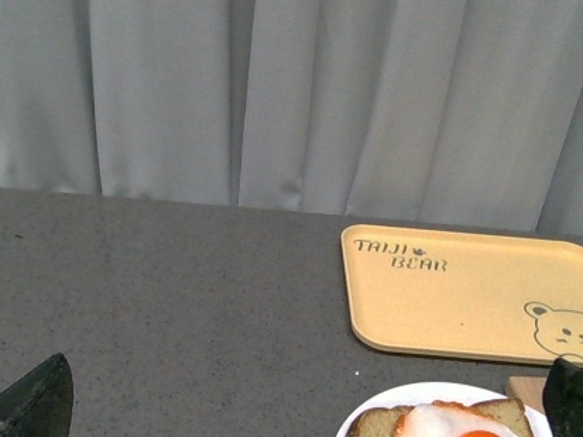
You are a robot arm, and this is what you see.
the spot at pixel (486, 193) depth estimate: 748 mm
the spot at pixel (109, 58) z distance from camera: 675 mm
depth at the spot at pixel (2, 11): 631 mm
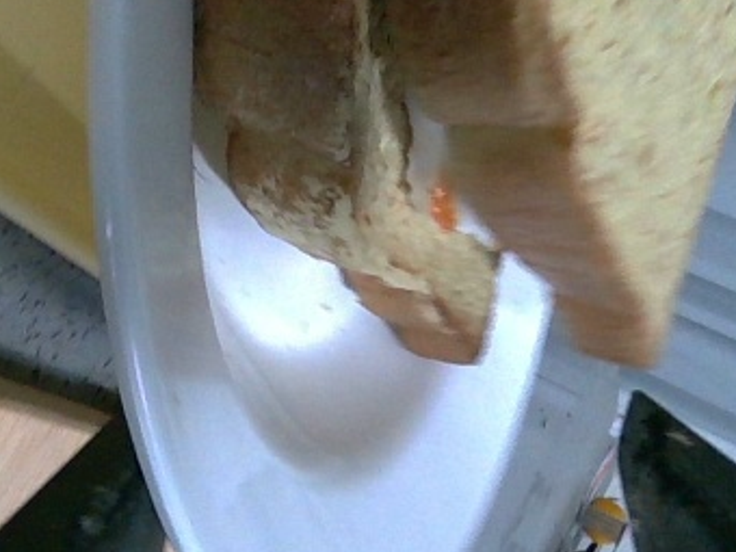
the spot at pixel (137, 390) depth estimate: 80 mm
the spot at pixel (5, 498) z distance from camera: 141 mm
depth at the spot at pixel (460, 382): 200 mm
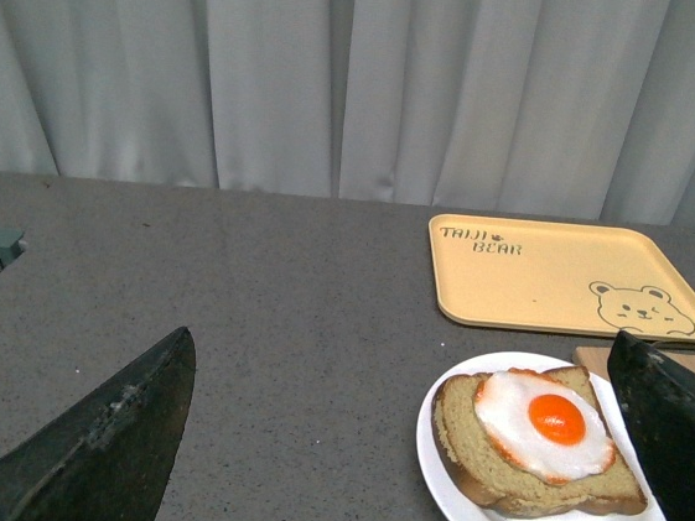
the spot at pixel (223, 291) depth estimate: 560 mm
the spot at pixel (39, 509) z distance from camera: 58 mm
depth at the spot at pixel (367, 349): 491 mm
